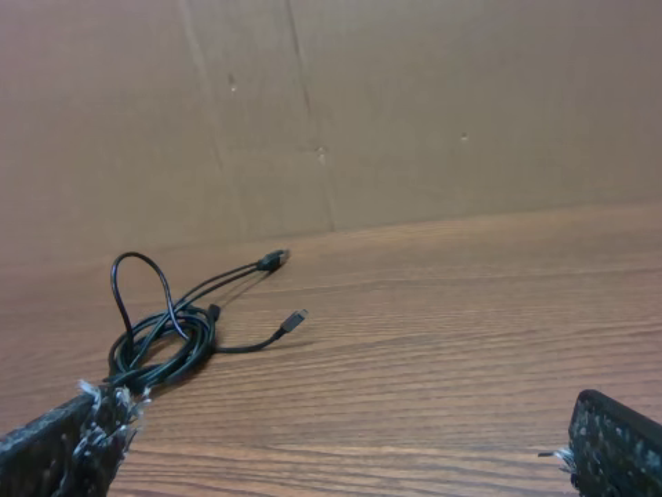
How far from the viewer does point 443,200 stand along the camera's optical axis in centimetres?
60.6

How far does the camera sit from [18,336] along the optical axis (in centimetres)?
57.2

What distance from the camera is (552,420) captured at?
290mm

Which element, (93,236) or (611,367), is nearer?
(611,367)

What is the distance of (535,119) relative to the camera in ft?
1.763

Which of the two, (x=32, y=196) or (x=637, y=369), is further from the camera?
(x=32, y=196)

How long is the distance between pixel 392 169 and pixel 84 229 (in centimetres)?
51.6

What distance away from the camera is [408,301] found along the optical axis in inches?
17.82

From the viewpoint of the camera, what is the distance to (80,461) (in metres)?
0.081

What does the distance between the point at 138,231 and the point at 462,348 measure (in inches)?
22.23

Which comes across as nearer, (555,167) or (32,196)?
(555,167)

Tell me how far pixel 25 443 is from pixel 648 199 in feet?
2.150

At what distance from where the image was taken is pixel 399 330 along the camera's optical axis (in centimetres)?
41.4

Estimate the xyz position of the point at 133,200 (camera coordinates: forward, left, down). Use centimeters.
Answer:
(71.2, 30.7, -7.4)

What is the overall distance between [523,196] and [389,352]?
0.322 meters

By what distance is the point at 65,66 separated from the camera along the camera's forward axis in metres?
0.640

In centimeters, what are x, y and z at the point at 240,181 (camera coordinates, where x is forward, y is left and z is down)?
(65.9, 13.0, -9.8)
